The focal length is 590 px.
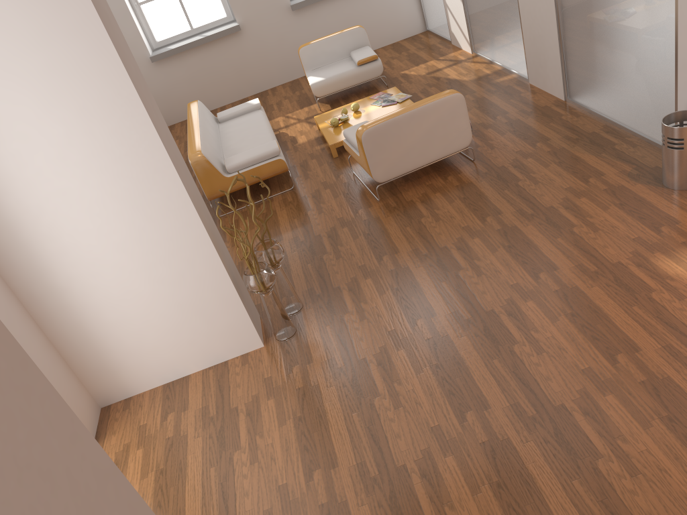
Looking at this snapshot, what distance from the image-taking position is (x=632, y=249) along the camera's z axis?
3.56 metres

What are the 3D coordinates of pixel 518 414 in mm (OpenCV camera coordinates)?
(834, 751, 2839)

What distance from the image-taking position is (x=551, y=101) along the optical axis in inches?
220

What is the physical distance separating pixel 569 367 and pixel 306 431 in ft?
4.56

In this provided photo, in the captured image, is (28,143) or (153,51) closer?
(28,143)

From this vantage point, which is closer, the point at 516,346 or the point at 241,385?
the point at 516,346

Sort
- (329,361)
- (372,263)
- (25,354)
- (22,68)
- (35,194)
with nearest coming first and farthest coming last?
(25,354) < (22,68) < (35,194) < (329,361) < (372,263)

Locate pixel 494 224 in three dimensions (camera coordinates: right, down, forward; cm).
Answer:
(107, -24, 421)

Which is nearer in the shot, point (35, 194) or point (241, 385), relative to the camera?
point (35, 194)

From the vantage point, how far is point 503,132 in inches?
211

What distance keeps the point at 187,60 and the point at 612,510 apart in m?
7.96

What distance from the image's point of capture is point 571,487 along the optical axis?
2.47 m

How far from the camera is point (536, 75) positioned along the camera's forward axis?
590cm

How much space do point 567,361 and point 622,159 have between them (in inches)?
82.3

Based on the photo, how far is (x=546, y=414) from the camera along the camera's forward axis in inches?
110

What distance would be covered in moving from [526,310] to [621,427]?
913 millimetres

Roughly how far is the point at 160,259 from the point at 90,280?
1.34 ft

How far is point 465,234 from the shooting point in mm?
4221

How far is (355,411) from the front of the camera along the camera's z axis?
3163 mm

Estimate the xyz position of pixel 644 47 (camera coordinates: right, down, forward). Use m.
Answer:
(2.10, -1.46, 4.15)

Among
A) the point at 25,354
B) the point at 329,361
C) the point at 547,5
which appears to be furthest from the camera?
the point at 547,5

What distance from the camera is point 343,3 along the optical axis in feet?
28.1

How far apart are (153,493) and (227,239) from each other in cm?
256
